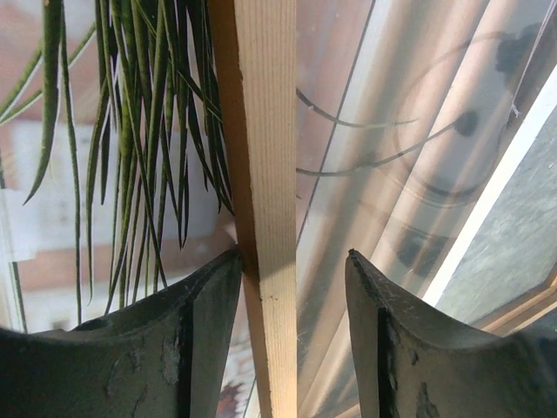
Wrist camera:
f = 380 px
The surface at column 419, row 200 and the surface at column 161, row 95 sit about 5 inches from each other.
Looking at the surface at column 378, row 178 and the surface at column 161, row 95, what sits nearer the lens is the surface at column 161, row 95.
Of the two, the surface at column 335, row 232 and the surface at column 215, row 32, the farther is the surface at column 335, row 232.
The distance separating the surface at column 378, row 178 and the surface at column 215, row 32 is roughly 4 inches.
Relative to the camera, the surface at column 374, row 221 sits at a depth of 7 inches.
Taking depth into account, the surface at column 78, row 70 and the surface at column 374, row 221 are 5 inches apart.
